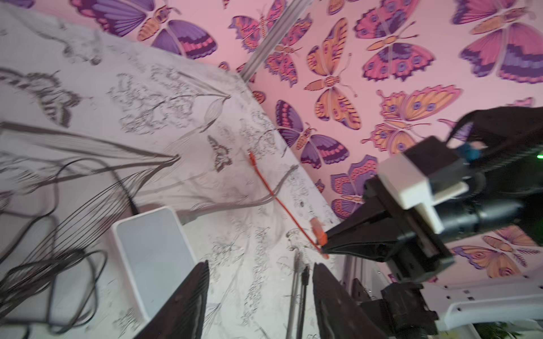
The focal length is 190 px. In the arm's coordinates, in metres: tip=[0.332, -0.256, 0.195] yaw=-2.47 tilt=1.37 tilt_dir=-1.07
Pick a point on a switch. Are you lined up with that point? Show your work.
Switch: pixel (156, 252)
Where the gripper would land if lowered vertically: (135, 336)
Gap right in the picture ≈ -0.015 m, after correcting for the viewing angle (in raw pixels, the point is right of the landing spot)
Gap up in the picture ≈ 0.066 m
Picture right, in the arm's axes = (cos(yaw), sin(yaw)) = (cos(-2.47), sin(-2.47)) = (-0.783, -0.622)
Picture up, in the arm's axes = (-sin(yaw), cos(yaw)) = (0.622, -0.783)
Move = gap right × picture right + gap up × picture up = -0.015 × (-0.783, -0.622) + 0.066 × (0.622, -0.783) = (0.053, -0.042) m
Target = tip + move = (0.332, -0.256) + (0.053, -0.042) = (0.385, -0.298) m
Length of the move = √(0.053² + (-0.042)²) = 0.068 m
Lined up (within 0.02 m)? 0.068 ≥ 0.02, so no
